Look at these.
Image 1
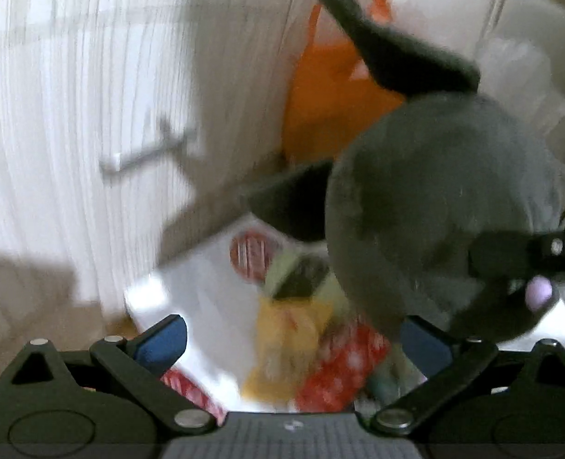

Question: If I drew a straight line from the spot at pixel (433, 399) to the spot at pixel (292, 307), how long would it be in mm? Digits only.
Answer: 372

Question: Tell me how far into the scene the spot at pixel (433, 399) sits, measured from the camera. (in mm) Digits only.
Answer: 66

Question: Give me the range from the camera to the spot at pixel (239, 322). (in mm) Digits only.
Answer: 415

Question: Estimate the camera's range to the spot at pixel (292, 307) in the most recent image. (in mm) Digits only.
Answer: 432

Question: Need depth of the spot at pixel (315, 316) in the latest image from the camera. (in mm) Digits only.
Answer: 429

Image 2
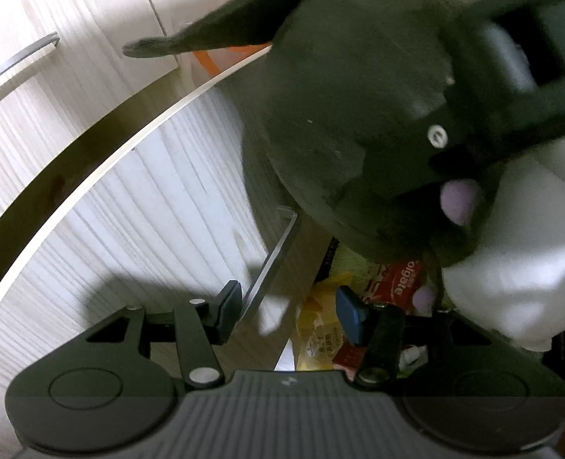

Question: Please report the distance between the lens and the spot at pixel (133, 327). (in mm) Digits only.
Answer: 82

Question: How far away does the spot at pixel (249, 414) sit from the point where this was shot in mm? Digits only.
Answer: 50

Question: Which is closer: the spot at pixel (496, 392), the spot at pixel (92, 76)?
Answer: spot at pixel (496, 392)

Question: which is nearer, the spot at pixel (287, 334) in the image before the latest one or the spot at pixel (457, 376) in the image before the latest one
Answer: spot at pixel (457, 376) in the image before the latest one

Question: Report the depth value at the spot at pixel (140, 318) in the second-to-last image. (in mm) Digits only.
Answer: 361

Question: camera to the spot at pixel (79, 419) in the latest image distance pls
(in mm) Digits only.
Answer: 40

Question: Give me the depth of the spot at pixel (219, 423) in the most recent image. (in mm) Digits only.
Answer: 47

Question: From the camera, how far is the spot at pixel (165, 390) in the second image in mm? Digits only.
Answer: 55

